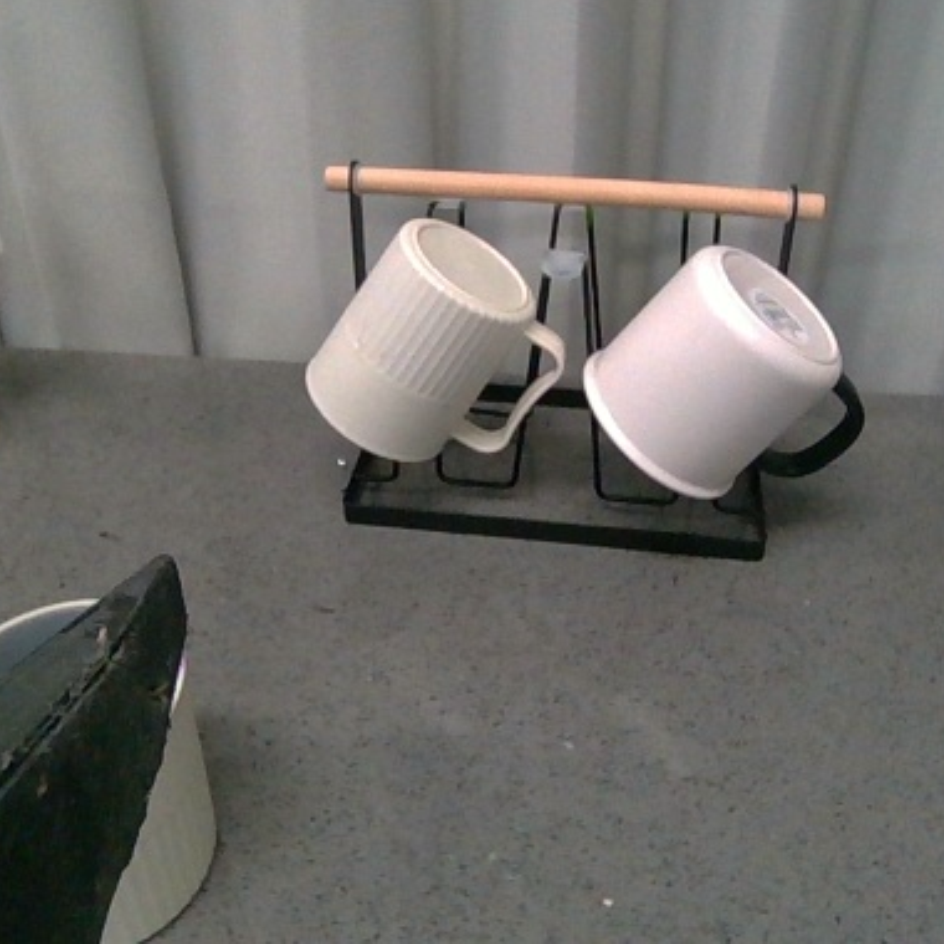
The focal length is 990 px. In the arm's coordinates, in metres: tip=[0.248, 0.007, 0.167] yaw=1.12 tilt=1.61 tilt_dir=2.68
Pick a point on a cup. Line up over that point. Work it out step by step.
Cup: at (443, 309)
Where the gripper would land: below the picture
Error right in the picture ≈ -0.032 m
Error up in the picture ≈ 0.326 m
Picture right, in the arm's axes = (cos(yaw), sin(yaw)) = (cos(1.12), sin(1.12)) = (0.436, 0.900)
Picture up, in the arm's axes = (-sin(yaw), cos(yaw)) = (-0.900, 0.436)
Move = error right · picture right + error up · picture up = -0.032 · (0.436, 0.900) + 0.326 · (-0.900, 0.436) = (-0.307, 0.113) m
New position = tip + move = (0.248, 0.007) + (-0.307, 0.113) = (-0.059, 0.120) m
Length of the move = √((-0.307)² + 0.113²) = 0.327 m
Lined up to begin with (within 0.02 m)? 0.327 ≥ 0.02, so no
